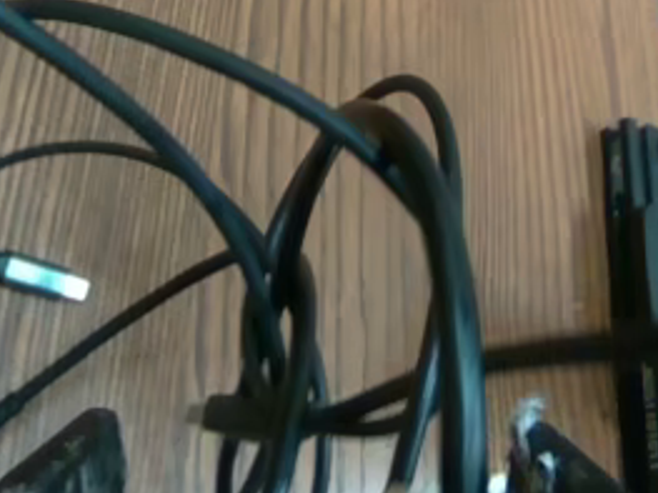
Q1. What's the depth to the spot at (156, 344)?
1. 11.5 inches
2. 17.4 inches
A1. 1

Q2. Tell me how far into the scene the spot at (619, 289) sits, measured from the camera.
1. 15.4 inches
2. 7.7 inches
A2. 1

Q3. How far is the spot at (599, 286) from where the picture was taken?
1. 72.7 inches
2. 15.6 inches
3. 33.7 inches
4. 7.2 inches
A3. 2

